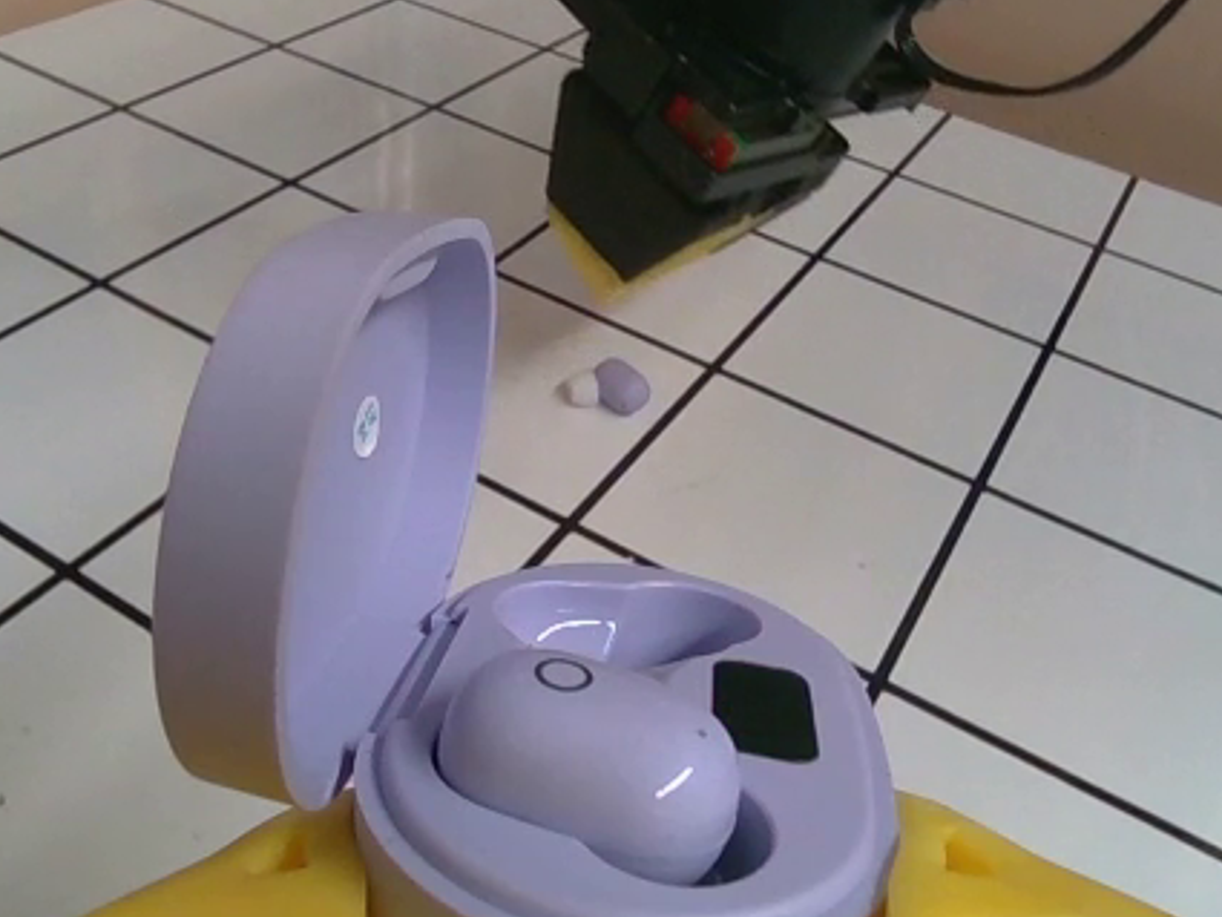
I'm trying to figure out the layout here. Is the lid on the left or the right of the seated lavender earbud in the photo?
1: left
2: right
1
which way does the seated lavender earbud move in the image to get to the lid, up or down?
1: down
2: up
2
